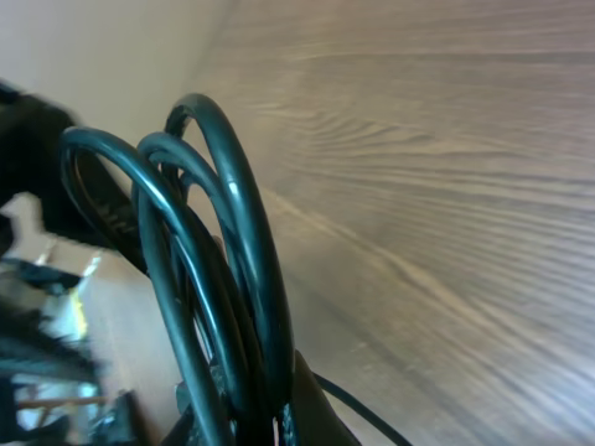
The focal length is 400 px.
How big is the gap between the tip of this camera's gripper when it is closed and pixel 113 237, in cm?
11.3

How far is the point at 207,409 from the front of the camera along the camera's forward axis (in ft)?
0.213

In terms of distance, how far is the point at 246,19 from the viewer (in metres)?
0.826

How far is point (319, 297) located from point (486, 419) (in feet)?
0.603

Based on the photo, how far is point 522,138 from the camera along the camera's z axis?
0.337m

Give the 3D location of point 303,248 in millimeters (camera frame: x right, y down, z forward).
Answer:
(6, 29, 461)

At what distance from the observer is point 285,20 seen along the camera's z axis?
70.5 centimetres

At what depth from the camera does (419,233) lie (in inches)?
14.50

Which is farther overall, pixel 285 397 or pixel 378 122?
pixel 378 122

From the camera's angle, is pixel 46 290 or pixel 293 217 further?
pixel 46 290

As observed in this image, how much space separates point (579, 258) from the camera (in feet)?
0.915

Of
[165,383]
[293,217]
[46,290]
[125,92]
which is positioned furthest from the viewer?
[46,290]

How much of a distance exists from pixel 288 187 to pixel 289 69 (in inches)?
8.78

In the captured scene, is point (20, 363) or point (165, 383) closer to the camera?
point (20, 363)

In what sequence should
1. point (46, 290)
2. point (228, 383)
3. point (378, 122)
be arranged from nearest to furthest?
point (228, 383) < point (378, 122) < point (46, 290)

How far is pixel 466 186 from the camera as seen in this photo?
0.354m

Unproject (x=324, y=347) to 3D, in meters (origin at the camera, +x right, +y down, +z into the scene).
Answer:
(0.025, 0.120, 0.391)

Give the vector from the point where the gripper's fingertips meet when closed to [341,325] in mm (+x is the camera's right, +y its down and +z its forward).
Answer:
(47, 63, 293)

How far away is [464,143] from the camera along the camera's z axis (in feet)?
1.218

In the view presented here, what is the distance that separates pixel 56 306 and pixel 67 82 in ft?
10.665

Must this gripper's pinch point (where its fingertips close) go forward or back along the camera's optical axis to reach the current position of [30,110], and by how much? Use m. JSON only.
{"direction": "forward", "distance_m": 0.059}

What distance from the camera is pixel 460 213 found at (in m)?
0.349

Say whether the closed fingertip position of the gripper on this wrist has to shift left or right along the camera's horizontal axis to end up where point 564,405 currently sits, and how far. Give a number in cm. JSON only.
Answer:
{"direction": "right", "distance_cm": 17.0}

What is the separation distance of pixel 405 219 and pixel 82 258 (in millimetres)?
781

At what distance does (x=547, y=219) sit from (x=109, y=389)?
66.3cm

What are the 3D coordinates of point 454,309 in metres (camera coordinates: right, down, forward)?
(0.122, 0.067, 0.322)

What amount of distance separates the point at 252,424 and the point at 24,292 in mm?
3995
